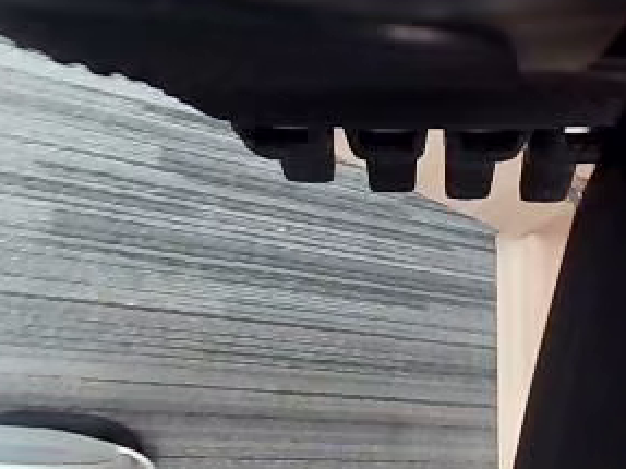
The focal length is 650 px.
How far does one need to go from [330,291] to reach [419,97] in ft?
1.94

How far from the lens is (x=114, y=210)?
0.61 metres

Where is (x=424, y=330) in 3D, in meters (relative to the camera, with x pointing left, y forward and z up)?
(-0.116, 0.668, -0.102)

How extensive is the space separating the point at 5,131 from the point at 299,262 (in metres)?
0.27

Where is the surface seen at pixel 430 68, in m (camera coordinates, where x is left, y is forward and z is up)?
(-0.010, 0.055, 0.014)

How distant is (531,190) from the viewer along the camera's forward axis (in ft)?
0.37

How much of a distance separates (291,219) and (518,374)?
28.4cm

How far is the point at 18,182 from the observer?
599 mm

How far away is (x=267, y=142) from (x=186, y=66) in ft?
0.15

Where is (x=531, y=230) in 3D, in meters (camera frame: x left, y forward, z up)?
(-0.227, 0.650, 0.004)

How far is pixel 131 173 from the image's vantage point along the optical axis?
0.63 m

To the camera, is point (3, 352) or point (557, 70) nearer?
point (557, 70)

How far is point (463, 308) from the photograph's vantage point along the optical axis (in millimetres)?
685

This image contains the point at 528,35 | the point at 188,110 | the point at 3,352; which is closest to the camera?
the point at 528,35

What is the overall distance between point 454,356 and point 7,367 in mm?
396

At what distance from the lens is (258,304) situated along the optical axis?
62.8cm

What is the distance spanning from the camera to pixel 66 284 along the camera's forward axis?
0.59m

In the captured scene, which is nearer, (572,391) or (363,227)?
(572,391)

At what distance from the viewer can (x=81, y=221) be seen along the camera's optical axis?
60.4 centimetres

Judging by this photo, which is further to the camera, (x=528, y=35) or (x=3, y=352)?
(x=3, y=352)

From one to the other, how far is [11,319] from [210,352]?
15.3 cm

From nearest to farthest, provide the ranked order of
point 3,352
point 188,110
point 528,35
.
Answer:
point 528,35
point 3,352
point 188,110

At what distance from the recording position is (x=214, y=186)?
0.64m
